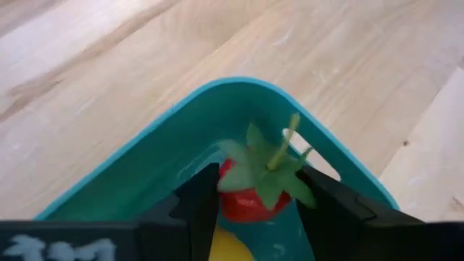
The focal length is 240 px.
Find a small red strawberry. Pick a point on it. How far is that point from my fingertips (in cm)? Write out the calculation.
Where the fingertips would meet: at (255, 171), depth ≈ 10.9 cm
Small red strawberry: at (259, 185), depth ≈ 8.2 cm
Forward = object depth - fingertip depth = 8.2 - 10.9 = -2.7 cm
Right of the fingertips ≈ -0.1 cm
Down from the fingertips ≈ 0.0 cm
Distance = sqrt(forward^2 + right^2 + down^2) = sqrt((-2.7)^2 + (-0.1)^2 + 0.0^2) = 2.7 cm
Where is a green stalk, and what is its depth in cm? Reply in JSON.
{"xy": [272, 164], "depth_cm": 8.4}
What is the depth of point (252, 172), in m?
0.08
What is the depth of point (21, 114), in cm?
13.5
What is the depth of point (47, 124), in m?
0.14
